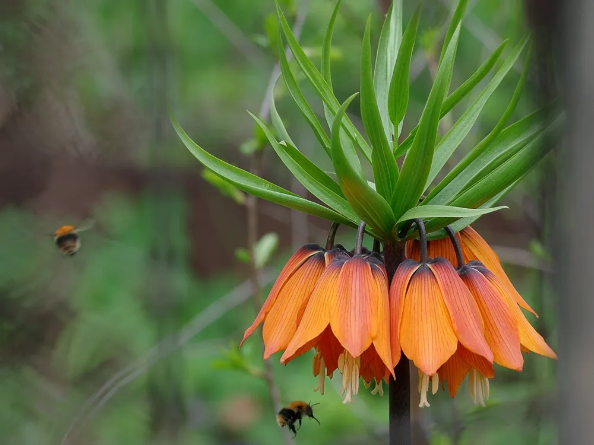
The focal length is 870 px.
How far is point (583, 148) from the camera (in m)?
0.20
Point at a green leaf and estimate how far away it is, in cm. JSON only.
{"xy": [423, 139], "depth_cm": 33.9}
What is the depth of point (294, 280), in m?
0.39
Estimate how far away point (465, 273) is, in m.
0.37
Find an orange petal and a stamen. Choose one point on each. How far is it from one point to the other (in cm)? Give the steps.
Orange petal: at (382, 312), depth ≈ 35.8 cm
Stamen: at (349, 375), depth ≈ 37.9 cm
Gap across the image ≈ 3.2 cm
Depth gap = 37.9 - 35.8 = 2.1 cm
Distance = √(gap across the image² + depth gap²) = √(3.2² + 2.1²) = 3.8 cm
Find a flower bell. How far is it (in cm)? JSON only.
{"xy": [432, 315], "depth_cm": 35.4}
